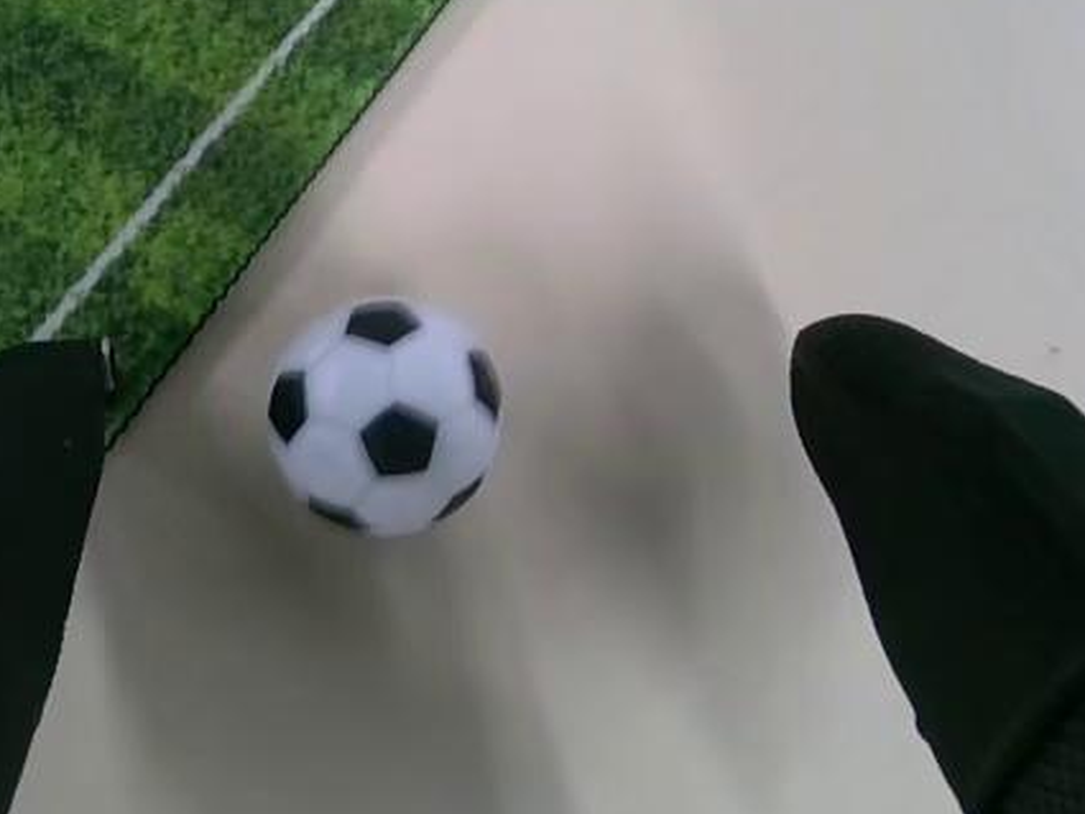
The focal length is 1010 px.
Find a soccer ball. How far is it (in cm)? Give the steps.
Position in the image: (381, 417)
Opposite edges: (384, 302), (384, 537)
Size in pixels = 537 − 302 = 235 px
True size ≈ 2.2 cm
Distance from the camera = focal length × true size / size in pixels = 1010 × 2.2 / 235 = 9.5 cm
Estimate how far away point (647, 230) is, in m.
0.13
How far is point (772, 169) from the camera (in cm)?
13.4
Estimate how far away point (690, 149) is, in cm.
13.4
